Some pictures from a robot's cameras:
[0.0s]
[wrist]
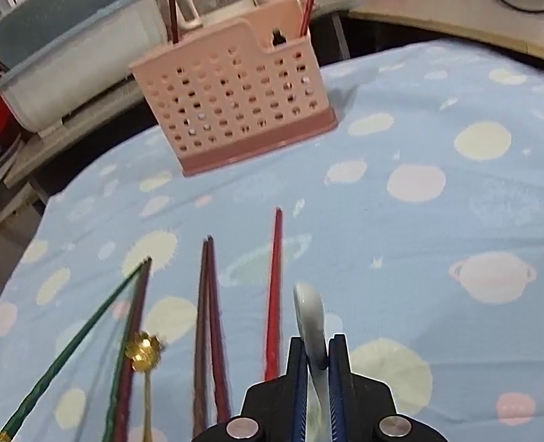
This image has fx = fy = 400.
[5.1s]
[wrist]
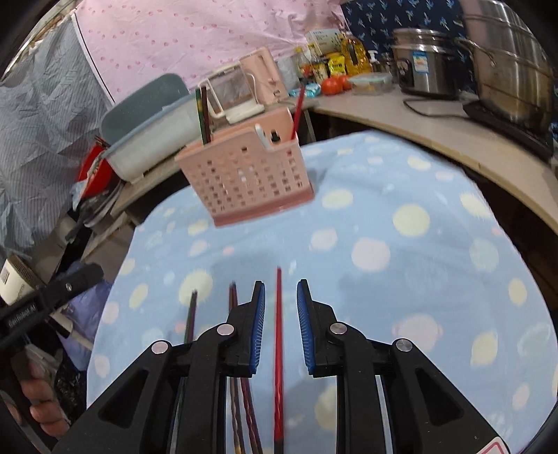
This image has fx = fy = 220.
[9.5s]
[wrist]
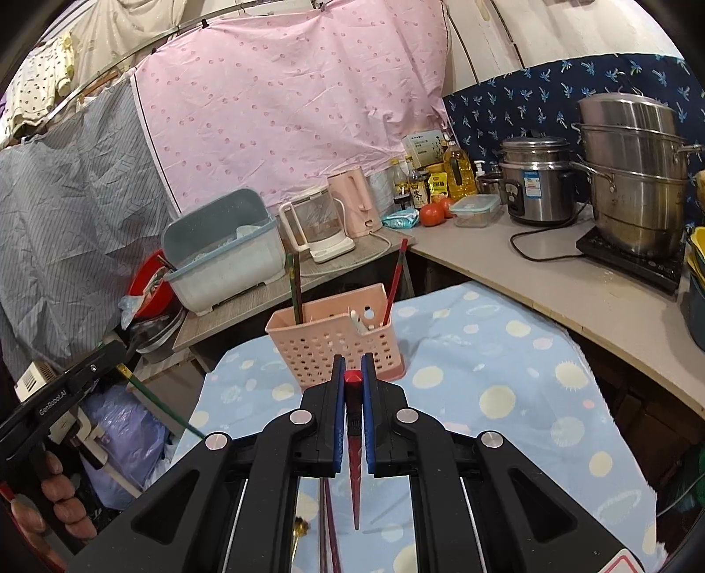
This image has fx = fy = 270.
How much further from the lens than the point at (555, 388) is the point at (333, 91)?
~59.8 cm.
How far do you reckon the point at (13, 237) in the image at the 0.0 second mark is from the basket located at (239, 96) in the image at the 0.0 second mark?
~70.7 cm.
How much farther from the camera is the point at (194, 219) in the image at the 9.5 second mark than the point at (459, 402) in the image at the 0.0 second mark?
64.0 cm.
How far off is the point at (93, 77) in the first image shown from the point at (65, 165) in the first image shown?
~19.4 cm.
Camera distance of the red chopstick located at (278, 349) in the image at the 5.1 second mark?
~19.5 cm.
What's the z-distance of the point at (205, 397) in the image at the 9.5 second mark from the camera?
~51.8 cm.
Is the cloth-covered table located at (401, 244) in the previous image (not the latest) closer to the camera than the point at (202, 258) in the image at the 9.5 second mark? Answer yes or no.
Yes.
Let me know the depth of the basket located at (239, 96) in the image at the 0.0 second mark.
~39.4 cm.
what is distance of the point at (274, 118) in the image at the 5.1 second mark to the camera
~30.3 cm.
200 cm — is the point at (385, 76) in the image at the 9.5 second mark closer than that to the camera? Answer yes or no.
Yes.
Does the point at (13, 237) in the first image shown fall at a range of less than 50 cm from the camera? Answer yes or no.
No.
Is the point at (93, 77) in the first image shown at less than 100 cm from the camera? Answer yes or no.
Yes.
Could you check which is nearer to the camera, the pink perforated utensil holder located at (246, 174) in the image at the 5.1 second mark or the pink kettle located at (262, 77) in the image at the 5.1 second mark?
The pink perforated utensil holder.
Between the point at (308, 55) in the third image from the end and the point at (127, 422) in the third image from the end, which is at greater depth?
The point at (308, 55) in the third image from the end.
